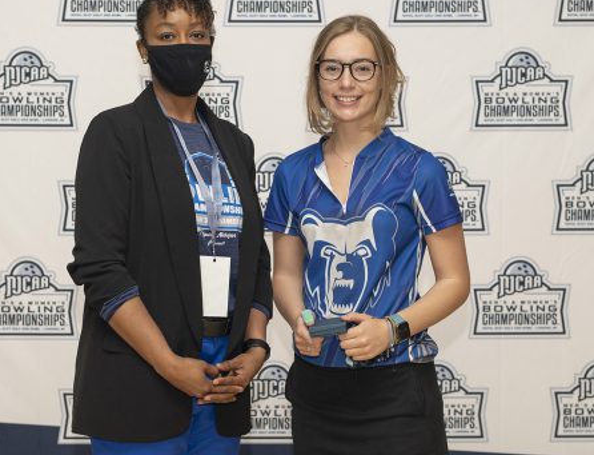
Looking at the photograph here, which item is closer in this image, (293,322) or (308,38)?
(293,322)

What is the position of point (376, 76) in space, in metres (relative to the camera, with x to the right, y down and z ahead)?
(0.18, -0.34, 1.84)

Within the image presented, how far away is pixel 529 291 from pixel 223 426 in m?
1.62

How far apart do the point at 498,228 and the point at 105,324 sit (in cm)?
176

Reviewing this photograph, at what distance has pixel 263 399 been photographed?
308 centimetres

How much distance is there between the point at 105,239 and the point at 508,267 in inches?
72.0

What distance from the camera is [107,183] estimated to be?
1.75 meters

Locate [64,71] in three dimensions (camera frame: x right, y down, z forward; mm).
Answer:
(-858, -574, 2949)

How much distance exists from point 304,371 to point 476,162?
1469mm

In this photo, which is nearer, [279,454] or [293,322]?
[293,322]

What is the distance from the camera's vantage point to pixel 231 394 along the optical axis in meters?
1.84

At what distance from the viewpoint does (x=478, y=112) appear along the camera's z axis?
3.06m

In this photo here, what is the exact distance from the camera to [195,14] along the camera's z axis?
185 cm

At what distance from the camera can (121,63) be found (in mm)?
2965

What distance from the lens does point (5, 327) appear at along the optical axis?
2996mm

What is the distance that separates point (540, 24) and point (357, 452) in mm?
1923

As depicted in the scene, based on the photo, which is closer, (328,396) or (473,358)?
(328,396)

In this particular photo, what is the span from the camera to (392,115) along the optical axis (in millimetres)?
1977

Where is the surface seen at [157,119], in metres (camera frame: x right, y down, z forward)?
(-0.32, -0.25, 1.86)

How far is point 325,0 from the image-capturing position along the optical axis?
299 centimetres

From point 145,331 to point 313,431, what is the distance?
0.46 meters
